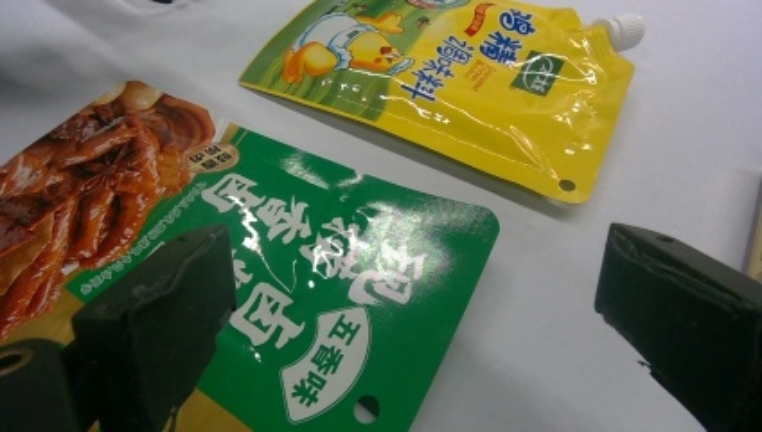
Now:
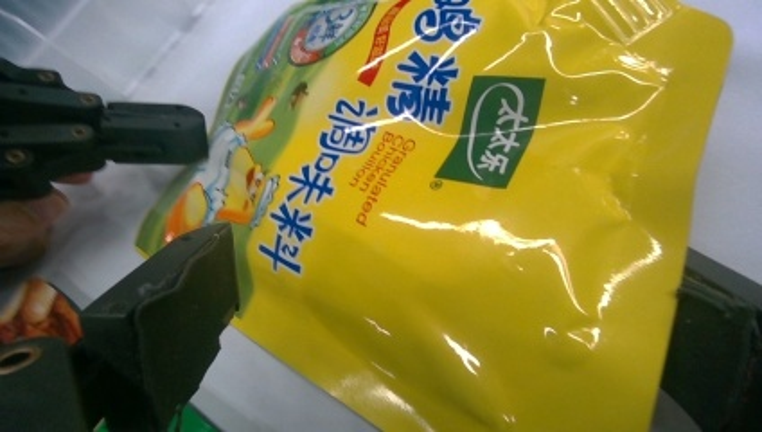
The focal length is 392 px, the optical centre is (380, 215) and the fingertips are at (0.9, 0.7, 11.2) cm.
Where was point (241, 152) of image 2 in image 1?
[373, 35]
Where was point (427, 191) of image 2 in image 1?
[507, 89]
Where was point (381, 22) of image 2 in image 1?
[478, 7]
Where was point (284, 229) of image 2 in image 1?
[423, 80]
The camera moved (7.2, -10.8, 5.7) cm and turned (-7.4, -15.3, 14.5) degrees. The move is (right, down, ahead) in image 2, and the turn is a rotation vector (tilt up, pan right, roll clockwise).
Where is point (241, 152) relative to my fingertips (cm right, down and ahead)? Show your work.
In image 1: (373, 35)
Lens distortion: small
Without the rotation = (373, 35) rotated by (7.4, 15.3, -14.5) degrees = (425, -39)
Shift in y = -39 - 152 = -191 px
Pixels from centre = -39 - 215 = -254 px
Depth = (focal length * move down - pixels from centre * move ahead) / shift = (392 * (-10.8) - (-254) * 5.7) / (-191) = (-4233.6 - (-1447.8)) / (-191) = -2785.8 / (-191) = 14.6 cm
Right of the camera = (x - centre x) * depth / focal length = (241 - 380) * 14.6 / 392 = -5.2 cm
Down from the camera = (y - centre y) * depth / focal length = (152 - 215) * 14.6 / 392 = -2.3 cm
From the fingertips = (right, down, depth) - fingertips = (-5.2, -2.3, 14.6) - (0.9, 0.7, 11.2) = (-6.1, -3.0, 3.4) cm
Would closing now pinch that exact spot? no
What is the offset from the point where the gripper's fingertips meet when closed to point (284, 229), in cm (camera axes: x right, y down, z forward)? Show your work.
In image 1: (423, 80)
Lens distortion: small
Without the rotation = (423, 80) rotated by (7.4, 15.3, -14.5) degrees = (492, -11)
Shift in y = -11 - 229 = -240 px
Pixels from centre = -11 - 215 = -226 px
Depth = (focal length * move down - pixels from centre * move ahead) / shift = (392 * (-10.8) - (-226) * 5.7) / (-240) = (-4233.6 - (-1288.2)) / (-240) = -2945.4 / (-240) = 12.3 cm
Right of the camera = (x - centre x) * depth / focal length = (284 - 380) * 12.3 / 392 = -3.0 cm
Down from the camera = (y - centre y) * depth / focal length = (229 - 215) * 12.3 / 392 = 0.4 cm
From the fingertips = (right, down, depth) - fingertips = (-3.0, 0.4, 12.3) - (0.9, 0.7, 11.2) = (-3.9, -0.3, 1.1) cm
Would closing now pinch that exact spot? maybe
